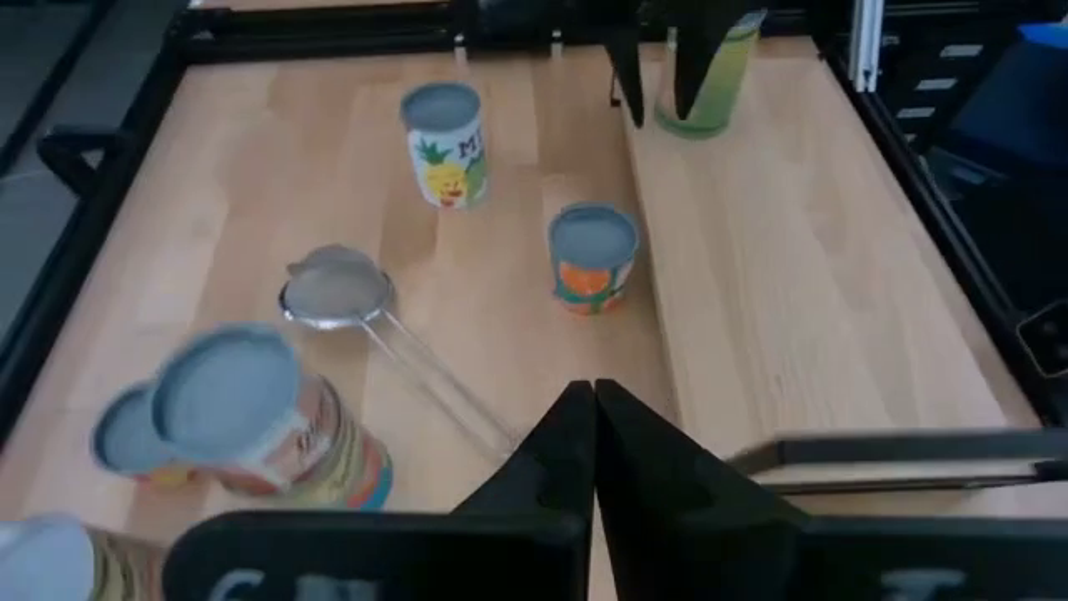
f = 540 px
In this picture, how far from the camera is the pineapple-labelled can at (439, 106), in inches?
16.9 inches
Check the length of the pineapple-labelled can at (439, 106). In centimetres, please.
10.3 centimetres
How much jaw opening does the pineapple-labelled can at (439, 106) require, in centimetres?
5.9 centimetres
